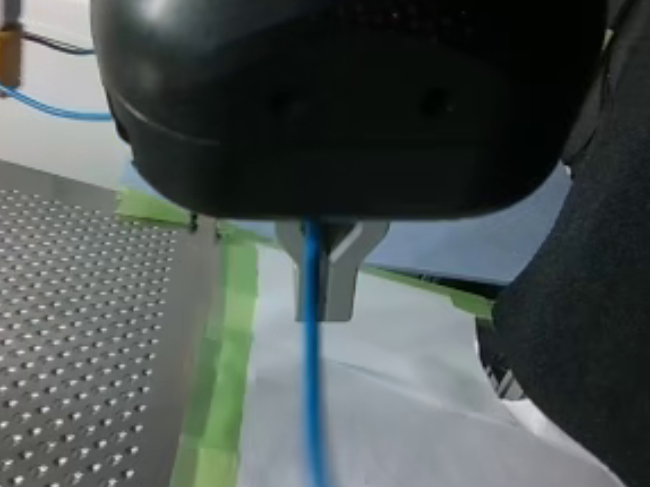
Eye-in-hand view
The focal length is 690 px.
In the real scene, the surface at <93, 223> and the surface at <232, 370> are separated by 9.4 inches, point to point.
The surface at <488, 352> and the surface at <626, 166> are 9.4 inches apart.
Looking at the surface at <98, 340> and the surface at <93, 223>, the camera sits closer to the surface at <98, 340>.
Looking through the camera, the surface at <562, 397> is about 26.5 inches away.
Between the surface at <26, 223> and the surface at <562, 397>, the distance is 21.0 inches.
